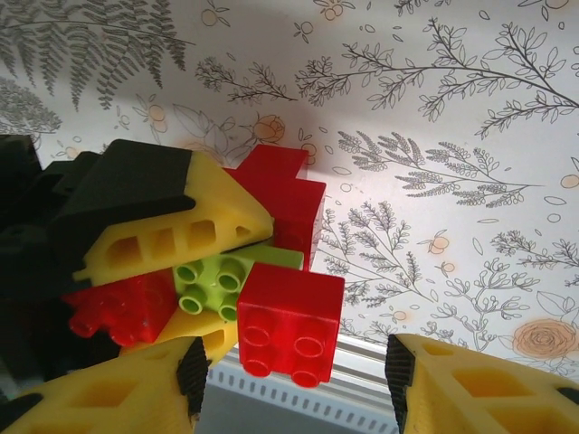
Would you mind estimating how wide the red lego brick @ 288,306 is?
31 mm
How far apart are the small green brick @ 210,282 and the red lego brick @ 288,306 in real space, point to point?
39 mm
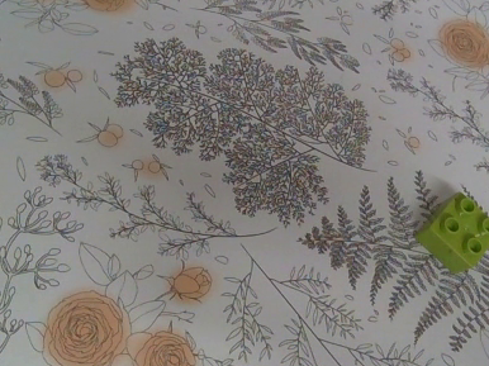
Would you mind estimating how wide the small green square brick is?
33 mm
